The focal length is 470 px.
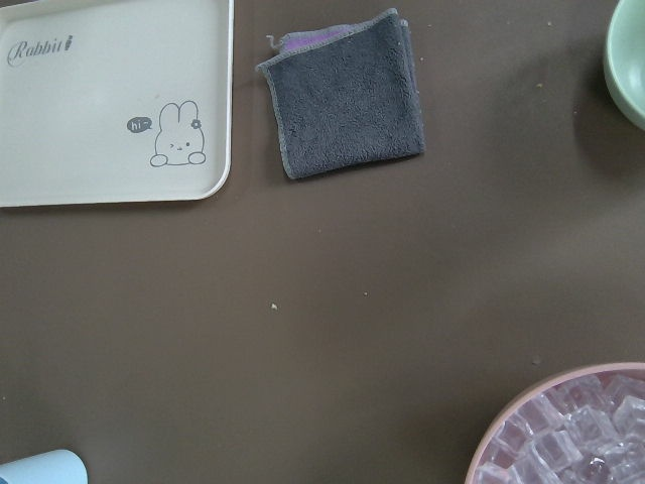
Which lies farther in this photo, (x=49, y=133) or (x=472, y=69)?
(x=49, y=133)

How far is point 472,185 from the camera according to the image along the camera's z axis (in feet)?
1.254

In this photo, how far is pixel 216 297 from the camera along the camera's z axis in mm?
433

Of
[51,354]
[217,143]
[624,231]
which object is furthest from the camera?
[51,354]

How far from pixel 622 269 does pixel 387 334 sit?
185mm

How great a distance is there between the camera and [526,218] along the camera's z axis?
1.214ft

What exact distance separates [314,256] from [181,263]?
0.132m

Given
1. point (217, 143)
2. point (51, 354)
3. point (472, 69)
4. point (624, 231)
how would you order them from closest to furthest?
point (624, 231) < point (472, 69) < point (217, 143) < point (51, 354)

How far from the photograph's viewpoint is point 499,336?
36.9 centimetres

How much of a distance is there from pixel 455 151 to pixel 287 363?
0.760 ft

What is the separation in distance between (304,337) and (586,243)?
23.9 centimetres

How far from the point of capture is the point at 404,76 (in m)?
0.389

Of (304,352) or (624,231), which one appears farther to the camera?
(304,352)

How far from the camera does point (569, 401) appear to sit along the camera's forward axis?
0.305 metres

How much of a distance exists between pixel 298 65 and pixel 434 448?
0.346 meters

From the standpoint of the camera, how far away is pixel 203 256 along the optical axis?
43.9cm

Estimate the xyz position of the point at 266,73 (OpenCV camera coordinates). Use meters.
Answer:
(-0.052, -0.153, 0.426)

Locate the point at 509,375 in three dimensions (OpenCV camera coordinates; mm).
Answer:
(145, 106, 364)

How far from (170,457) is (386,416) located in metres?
0.207

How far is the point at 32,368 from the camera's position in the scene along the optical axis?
0.480 m

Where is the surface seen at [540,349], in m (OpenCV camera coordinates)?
(0.168, 0.084, 0.360)

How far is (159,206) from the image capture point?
0.455m

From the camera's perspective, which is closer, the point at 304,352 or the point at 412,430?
the point at 412,430
